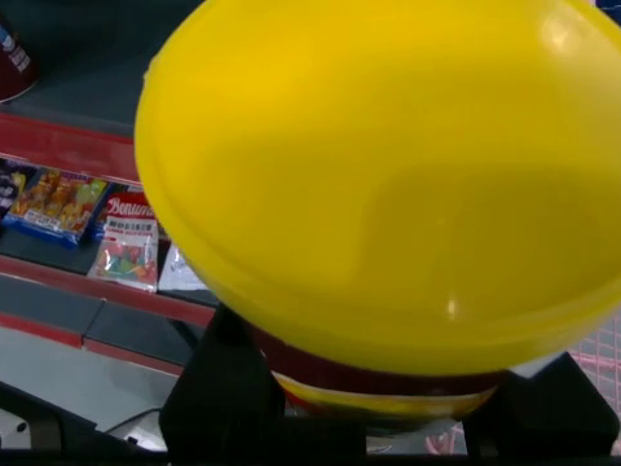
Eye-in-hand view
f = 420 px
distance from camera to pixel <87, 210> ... 76.8 cm
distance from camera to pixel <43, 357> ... 115.4 cm
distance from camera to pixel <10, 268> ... 77.6 cm
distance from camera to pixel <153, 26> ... 39.7 cm
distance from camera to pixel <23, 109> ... 34.7 cm
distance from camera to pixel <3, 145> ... 36.0 cm
